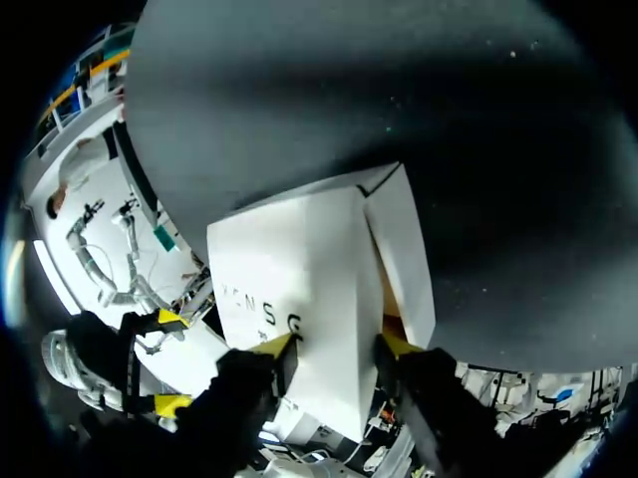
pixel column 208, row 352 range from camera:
261cm
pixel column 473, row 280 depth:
11cm
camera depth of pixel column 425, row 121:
7cm
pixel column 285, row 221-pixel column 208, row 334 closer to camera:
pixel column 285, row 221
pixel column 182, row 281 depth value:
232cm
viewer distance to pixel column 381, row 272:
10cm
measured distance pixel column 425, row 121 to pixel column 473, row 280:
10cm
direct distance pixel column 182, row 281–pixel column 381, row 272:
307cm
